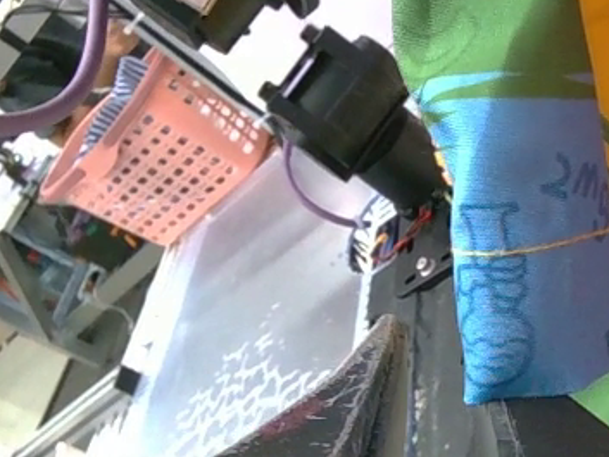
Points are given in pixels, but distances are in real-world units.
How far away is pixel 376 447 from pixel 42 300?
4248 millimetres

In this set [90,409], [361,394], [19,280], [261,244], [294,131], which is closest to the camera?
[361,394]

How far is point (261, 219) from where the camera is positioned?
2.821ft

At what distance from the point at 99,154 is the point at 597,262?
918 millimetres

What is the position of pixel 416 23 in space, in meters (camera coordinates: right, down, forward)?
(0.018, -0.032, 0.115)

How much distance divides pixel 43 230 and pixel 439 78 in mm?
4124

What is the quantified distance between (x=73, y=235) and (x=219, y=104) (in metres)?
3.216

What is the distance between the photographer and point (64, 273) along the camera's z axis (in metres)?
4.222

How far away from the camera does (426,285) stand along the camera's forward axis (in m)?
0.506

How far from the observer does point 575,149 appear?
0.346 feet

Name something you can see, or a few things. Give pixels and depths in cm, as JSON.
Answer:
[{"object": "jacket", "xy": [533, 249], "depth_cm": 10.5}]

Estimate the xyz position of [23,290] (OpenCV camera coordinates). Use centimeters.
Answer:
(-130.9, 29.7, 392.2)

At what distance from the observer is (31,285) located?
13.366 feet

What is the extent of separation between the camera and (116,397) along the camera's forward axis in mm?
878

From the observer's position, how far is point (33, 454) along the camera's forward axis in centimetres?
96.9

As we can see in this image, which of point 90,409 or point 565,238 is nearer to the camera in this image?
point 565,238

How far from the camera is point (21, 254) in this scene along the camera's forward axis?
13.738ft

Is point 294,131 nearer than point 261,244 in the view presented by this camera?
Yes
